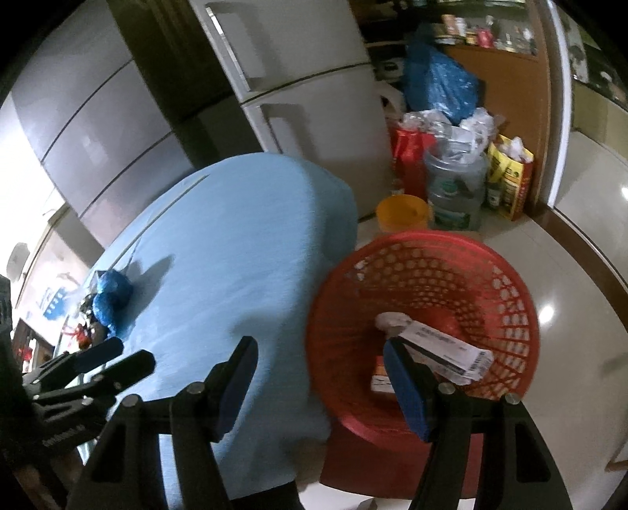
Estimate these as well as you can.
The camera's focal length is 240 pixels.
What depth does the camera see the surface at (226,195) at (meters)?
0.406 meters
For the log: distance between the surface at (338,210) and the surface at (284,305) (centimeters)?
16.6 centimeters
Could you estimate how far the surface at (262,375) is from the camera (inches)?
6.7 inches
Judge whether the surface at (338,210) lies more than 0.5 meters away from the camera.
no
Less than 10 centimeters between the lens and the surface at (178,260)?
no
